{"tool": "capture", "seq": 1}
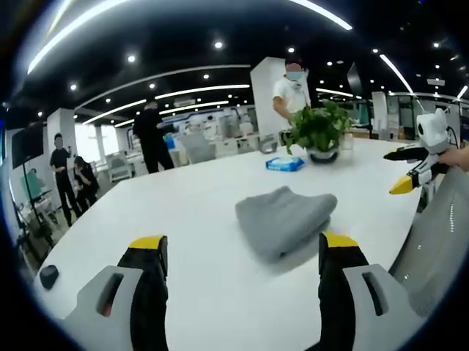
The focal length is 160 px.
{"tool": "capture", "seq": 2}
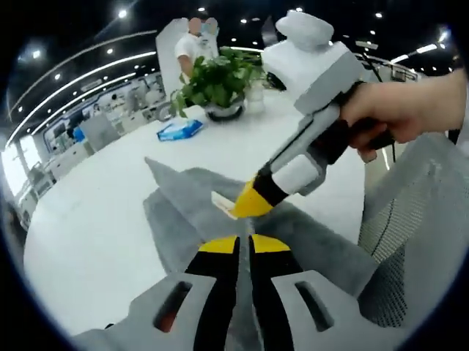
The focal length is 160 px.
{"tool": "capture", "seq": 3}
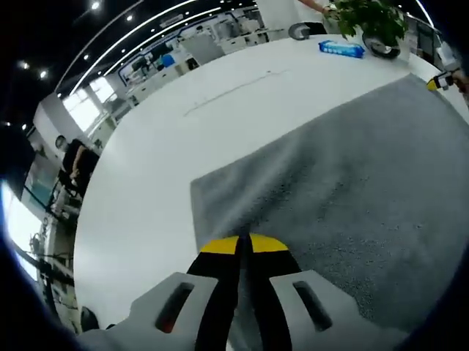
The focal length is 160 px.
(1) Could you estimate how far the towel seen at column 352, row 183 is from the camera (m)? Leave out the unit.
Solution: 0.12
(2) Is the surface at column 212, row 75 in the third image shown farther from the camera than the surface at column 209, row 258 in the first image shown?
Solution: yep
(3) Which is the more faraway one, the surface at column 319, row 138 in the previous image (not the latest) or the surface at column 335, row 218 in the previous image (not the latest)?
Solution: surface at column 335, row 218 in the previous image (not the latest)
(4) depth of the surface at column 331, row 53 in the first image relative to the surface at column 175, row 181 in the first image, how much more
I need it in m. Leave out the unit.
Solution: 2.09
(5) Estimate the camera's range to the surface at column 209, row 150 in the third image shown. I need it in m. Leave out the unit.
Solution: 0.21
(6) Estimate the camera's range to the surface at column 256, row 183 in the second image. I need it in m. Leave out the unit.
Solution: 0.13
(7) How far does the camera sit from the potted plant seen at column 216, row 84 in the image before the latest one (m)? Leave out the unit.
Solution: 0.49
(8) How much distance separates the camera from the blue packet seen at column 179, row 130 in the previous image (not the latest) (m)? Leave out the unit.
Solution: 0.51
